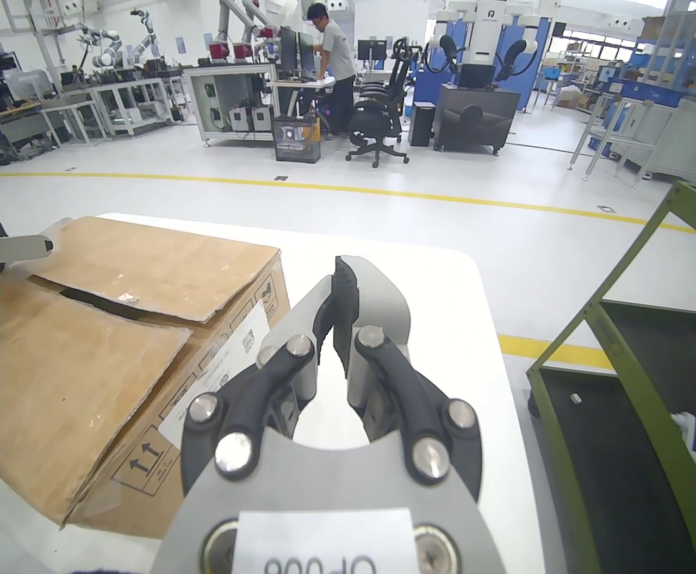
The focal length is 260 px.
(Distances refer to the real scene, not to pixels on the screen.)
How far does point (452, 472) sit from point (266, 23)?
14.699 feet

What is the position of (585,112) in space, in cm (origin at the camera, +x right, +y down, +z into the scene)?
(510.4, -340.6, 479.1)

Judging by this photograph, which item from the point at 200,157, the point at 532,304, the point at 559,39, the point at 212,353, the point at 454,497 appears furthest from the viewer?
the point at 559,39

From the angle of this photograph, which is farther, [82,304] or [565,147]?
[565,147]

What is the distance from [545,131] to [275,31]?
4233 mm

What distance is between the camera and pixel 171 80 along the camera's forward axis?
4.291 m

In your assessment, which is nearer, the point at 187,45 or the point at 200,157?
the point at 200,157

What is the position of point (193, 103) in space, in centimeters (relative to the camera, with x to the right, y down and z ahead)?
(-178.4, -218.0, 314.5)

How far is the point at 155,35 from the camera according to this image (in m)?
4.005

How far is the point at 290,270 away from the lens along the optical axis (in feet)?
1.673

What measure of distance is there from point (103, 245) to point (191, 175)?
2801 millimetres

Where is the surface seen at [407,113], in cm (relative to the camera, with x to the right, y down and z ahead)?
(108.1, -253.0, 390.7)

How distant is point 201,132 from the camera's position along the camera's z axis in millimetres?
3289

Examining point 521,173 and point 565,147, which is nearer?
point 521,173

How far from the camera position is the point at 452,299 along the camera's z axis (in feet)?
1.443

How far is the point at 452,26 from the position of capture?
106.42 inches

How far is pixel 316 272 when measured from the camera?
0.503m

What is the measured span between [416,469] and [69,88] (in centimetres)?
600.6

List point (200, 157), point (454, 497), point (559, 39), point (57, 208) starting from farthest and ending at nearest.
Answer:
1. point (559, 39)
2. point (200, 157)
3. point (57, 208)
4. point (454, 497)

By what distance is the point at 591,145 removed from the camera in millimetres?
3259

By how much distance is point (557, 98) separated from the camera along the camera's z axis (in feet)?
16.188

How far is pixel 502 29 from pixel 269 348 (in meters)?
4.009

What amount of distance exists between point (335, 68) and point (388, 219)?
91.61 inches
